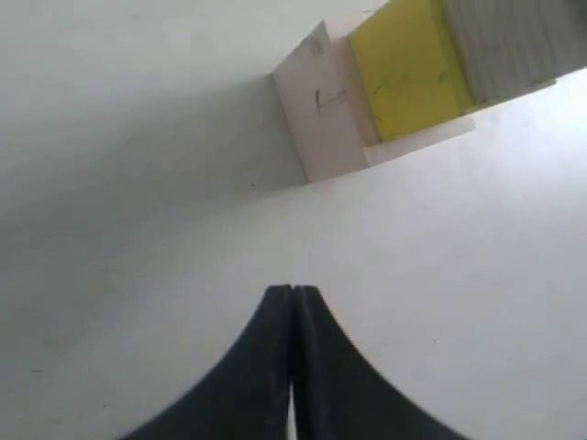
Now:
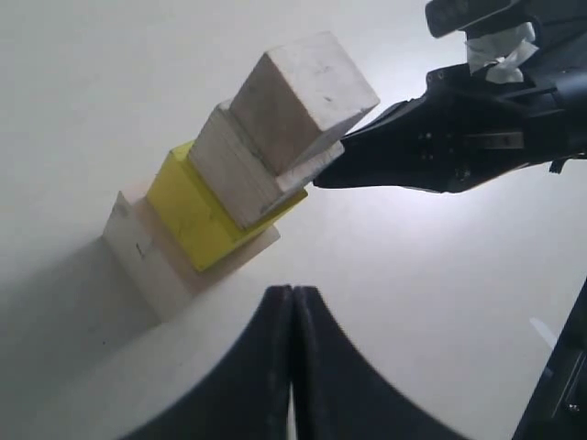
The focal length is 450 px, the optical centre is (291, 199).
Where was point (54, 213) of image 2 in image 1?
[231, 34]
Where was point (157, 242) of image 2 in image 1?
[347, 94]
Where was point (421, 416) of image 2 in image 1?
on the gripper
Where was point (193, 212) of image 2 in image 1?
[415, 66]
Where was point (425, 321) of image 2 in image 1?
[571, 271]
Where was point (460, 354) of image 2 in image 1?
out of view
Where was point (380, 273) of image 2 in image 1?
[540, 206]
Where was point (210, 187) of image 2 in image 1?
[456, 37]
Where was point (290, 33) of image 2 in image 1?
out of view
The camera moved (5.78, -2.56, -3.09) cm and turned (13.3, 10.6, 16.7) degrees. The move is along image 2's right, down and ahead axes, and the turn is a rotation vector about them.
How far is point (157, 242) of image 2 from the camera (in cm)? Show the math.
Same point in image 1: (347, 94)
Lens distortion: small
Without the rotation = (347, 94) rotated by (-13.3, -10.6, -16.7) degrees = (247, 200)
Disparity in x = 247 - 157 = 90 px
Pixels from centre = 247 - 291 = -44 px
Depth = (focal length * move right - pixels from centre * move ahead) / disparity = (450 * 5.78 - (-44) * (-3.09)) / 90 = (2601 - 135.96) / 90 = 2465.04 / 90 = 27.4 cm
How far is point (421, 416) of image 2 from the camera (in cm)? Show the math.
Same point in image 1: it moves with the camera, so can't triangulate
Depth: about 6.5 cm
